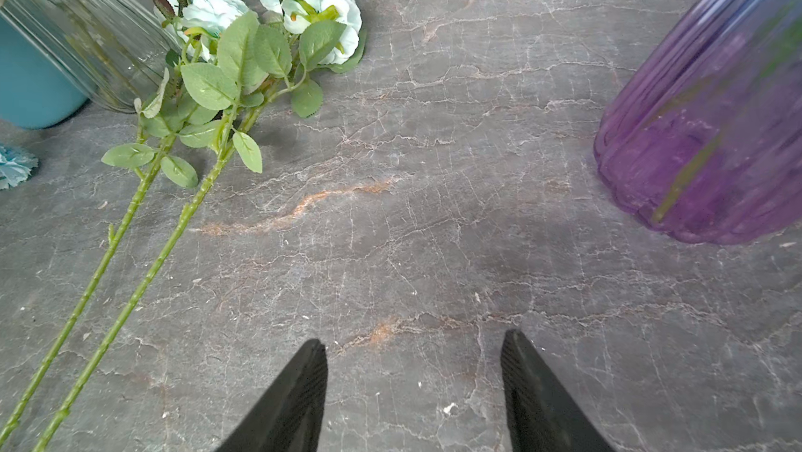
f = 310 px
Sideways adjustment for the green stem @ <114, 237>?
1: 252 millimetres right
2: 252 millimetres left
-> 2
If the gripper were to line up with the purple-blue vase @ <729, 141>, would it shift left or right?
1: right
2: left
-> 1
How far should I advance the hand so its fingertips are level with the green stem @ <114, 237>?
1: 337 millimetres
2: 72 millimetres
3: 155 millimetres
-> 3
